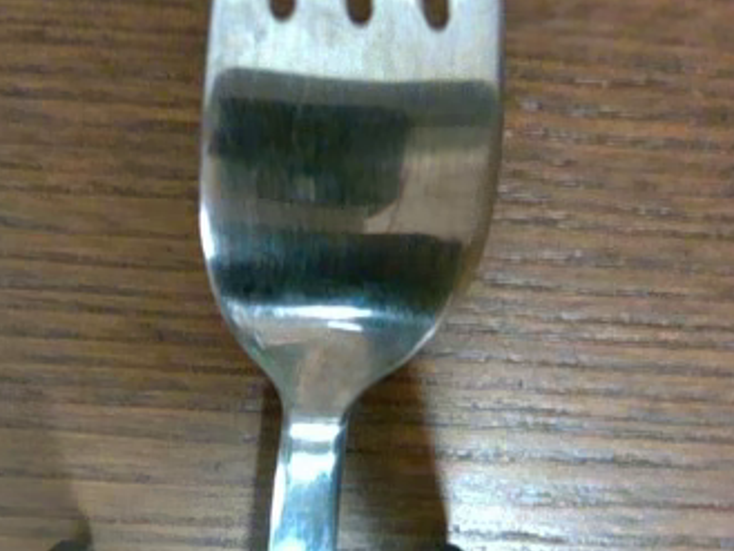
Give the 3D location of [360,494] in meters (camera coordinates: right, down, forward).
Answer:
(-0.001, 0.028, 0.094)

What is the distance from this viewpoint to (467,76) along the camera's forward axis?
0.247ft

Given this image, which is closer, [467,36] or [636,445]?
[467,36]

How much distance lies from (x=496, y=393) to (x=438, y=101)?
37 millimetres

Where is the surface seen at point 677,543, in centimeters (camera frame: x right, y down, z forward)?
(4.1, 3.6, 10.2)

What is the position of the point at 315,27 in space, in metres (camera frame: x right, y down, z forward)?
(-0.005, -0.024, 0.072)

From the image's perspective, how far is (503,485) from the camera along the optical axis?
9.6 cm

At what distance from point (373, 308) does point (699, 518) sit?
2.26 inches

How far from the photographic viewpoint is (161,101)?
0.253 feet

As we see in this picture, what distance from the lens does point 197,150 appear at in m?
0.08

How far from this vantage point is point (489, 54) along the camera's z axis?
7.6 cm

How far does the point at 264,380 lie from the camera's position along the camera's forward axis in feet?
0.29

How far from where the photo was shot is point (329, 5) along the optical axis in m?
0.07

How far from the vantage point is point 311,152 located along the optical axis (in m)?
0.07

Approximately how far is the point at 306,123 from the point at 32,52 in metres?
0.03

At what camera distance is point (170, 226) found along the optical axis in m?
0.08

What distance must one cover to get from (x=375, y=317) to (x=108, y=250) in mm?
32

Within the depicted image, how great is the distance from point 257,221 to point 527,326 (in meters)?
0.04

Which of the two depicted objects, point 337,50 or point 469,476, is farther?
point 469,476

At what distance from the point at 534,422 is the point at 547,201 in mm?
28
